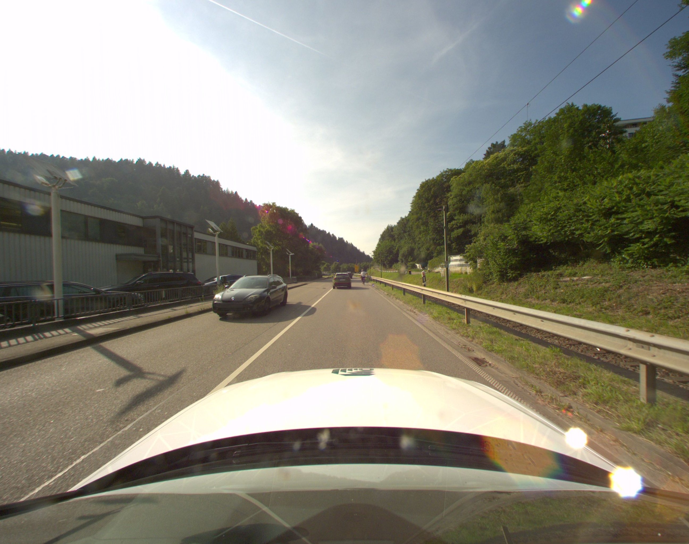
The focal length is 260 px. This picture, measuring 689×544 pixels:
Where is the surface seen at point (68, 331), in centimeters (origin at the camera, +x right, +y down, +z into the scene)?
(-701, 149, 644)

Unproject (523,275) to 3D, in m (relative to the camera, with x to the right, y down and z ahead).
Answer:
(12.70, 0.39, 18.79)

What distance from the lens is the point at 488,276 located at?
858 inches

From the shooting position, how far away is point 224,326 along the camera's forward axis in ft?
24.3

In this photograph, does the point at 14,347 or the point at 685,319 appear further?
the point at 685,319

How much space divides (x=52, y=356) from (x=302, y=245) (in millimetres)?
46962

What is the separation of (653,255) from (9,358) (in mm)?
20905

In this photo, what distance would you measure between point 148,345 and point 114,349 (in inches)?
22.5

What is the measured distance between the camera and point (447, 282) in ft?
99.8

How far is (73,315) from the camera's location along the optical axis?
7.30 m

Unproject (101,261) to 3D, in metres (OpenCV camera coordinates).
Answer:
(-16.21, -0.56, 16.88)

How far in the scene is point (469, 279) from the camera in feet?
74.4

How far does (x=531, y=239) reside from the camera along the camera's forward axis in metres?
17.1

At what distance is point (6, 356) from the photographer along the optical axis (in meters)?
4.48

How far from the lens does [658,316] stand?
9.36 meters

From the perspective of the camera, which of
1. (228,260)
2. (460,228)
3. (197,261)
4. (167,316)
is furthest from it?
(460,228)

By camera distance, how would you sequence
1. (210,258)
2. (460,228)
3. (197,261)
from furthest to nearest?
(460,228) → (210,258) → (197,261)

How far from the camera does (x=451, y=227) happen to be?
2812 inches

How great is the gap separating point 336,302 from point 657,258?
579 inches

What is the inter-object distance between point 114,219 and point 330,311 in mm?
18202

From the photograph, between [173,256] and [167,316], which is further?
[173,256]

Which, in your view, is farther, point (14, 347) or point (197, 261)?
point (197, 261)

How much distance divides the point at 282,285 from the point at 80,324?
6122 millimetres
